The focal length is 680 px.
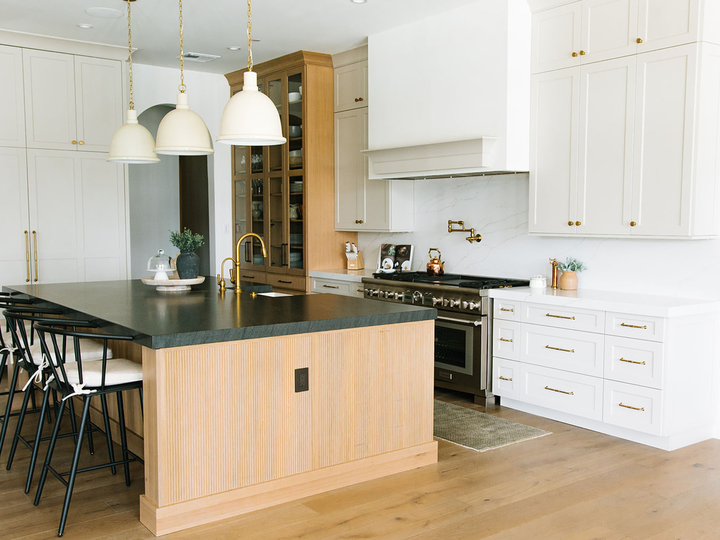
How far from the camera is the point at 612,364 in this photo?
13.0 feet

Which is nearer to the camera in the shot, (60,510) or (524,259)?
(60,510)

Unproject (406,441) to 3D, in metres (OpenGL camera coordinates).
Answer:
(0.24, -0.87, -3.47)

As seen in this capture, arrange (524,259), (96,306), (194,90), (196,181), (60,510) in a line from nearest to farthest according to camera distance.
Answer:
(60,510), (96,306), (524,259), (194,90), (196,181)

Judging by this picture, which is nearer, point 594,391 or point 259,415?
point 259,415

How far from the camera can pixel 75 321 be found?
308 cm

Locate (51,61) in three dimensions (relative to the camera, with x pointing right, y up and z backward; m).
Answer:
(-2.66, 1.80, -5.85)

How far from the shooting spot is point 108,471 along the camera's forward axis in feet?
11.4

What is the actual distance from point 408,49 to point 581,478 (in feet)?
11.1

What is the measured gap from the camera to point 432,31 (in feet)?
16.5

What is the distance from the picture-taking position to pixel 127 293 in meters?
4.18

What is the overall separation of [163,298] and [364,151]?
92.5 inches

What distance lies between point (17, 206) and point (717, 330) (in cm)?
536

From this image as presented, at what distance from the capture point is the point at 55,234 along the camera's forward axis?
595 centimetres

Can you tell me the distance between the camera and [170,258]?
4.52m

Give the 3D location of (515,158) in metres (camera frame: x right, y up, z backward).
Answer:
(1.05, 0.76, -4.61)

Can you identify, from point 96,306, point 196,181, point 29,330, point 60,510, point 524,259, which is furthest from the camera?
point 196,181

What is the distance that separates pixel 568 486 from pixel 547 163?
2.19 m

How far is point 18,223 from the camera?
5757mm

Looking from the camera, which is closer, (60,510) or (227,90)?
(60,510)

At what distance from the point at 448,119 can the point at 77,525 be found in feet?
11.6

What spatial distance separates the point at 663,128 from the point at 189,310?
2.83 m

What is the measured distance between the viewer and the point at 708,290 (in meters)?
4.00
